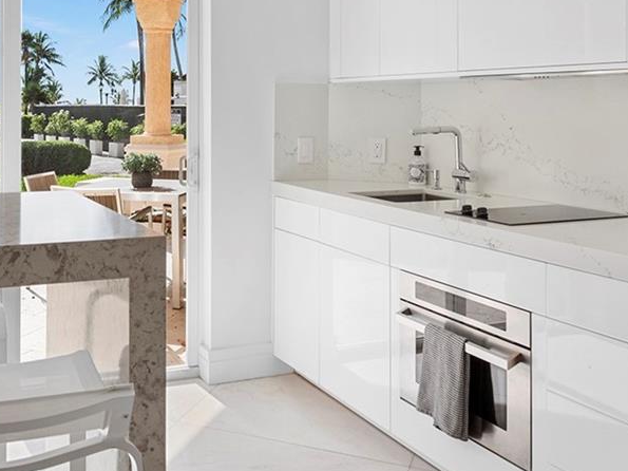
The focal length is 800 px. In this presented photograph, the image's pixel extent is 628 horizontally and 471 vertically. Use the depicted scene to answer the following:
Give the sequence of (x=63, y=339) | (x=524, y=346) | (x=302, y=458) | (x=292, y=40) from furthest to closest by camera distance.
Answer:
(x=292, y=40) > (x=302, y=458) > (x=524, y=346) > (x=63, y=339)

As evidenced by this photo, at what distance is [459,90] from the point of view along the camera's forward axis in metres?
3.68

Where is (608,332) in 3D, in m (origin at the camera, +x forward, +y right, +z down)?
(2.21, 0.71, 0.22)

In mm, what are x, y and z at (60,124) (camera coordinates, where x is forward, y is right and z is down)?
(3381, -1126, -489)

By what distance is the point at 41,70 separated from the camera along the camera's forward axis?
10.7 feet

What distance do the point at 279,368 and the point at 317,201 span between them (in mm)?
901

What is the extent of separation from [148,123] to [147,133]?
51mm

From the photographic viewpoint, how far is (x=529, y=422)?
2491mm

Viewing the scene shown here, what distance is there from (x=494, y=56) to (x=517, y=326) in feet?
3.02

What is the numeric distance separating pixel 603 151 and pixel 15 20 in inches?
91.9

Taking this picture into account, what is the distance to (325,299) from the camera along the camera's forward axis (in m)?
3.46

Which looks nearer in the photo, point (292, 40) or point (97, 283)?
point (97, 283)

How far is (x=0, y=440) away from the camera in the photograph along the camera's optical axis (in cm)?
120

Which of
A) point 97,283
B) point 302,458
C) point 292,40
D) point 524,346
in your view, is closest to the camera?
point 97,283

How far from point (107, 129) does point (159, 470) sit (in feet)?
7.37

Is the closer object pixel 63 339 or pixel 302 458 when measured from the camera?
pixel 63 339

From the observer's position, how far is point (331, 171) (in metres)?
3.93

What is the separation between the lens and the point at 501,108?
3.43 metres

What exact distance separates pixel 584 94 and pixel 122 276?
2114 mm

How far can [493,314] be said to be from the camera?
2578 mm

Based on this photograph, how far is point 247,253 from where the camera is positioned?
3.79 m

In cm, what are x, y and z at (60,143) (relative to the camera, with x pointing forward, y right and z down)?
(340, -113, -41)

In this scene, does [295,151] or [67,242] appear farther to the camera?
[295,151]
